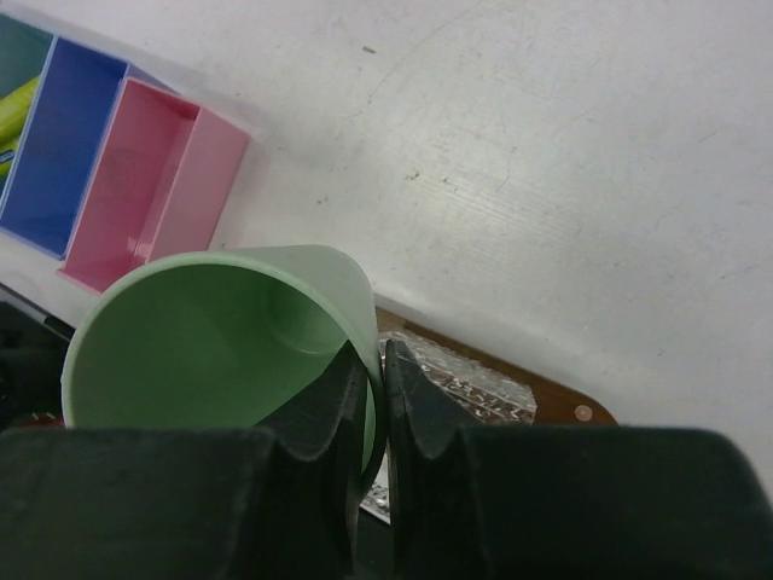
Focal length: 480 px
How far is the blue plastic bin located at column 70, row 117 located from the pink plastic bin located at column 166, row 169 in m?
approximately 0.088 m
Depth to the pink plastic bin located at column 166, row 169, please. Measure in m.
approximately 0.435 m
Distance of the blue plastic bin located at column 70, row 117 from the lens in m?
approximately 0.413 m
